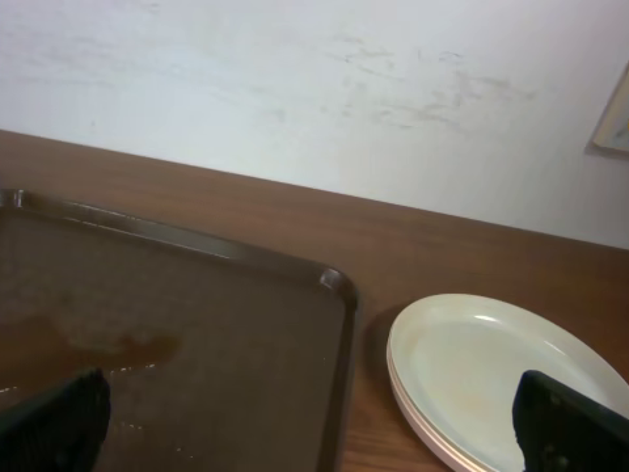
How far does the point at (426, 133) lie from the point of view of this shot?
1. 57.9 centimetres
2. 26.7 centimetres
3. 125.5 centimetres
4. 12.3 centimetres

1. 57.9 centimetres

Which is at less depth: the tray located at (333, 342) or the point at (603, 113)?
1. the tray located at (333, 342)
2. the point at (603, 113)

1. the tray located at (333, 342)

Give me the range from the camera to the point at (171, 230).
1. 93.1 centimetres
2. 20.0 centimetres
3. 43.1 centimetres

3. 43.1 centimetres

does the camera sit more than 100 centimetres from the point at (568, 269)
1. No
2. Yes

1. No

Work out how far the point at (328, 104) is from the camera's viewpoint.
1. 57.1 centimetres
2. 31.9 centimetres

1. 57.1 centimetres

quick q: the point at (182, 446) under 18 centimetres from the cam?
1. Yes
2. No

2. No

